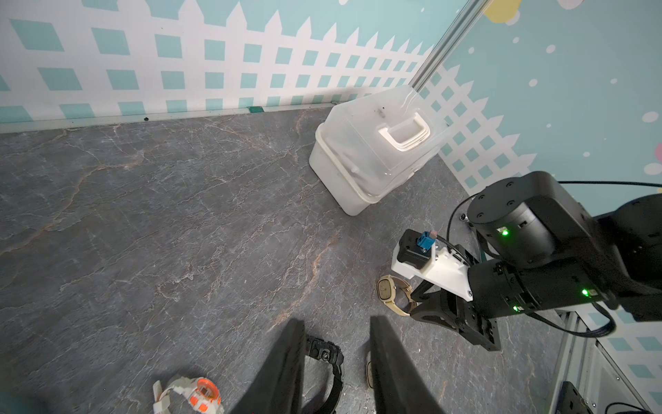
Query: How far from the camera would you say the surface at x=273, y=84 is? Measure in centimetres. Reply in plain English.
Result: In camera coordinates, the surface at x=273, y=84 has a depth of 47 centimetres.
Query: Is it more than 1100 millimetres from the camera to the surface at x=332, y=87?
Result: No.
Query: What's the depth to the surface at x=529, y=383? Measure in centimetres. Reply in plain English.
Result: In this image, the depth of the surface at x=529, y=383 is roughly 43 centimetres.
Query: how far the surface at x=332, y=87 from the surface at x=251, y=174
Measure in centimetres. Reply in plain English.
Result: The straight-line distance between the surface at x=332, y=87 and the surface at x=251, y=174 is 33 centimetres.
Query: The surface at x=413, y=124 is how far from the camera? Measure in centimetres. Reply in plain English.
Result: The distance from the camera to the surface at x=413, y=124 is 43 centimetres.
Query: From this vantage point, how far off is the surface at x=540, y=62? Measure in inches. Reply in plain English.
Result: The z-distance from the camera to the surface at x=540, y=62 is 21 inches.
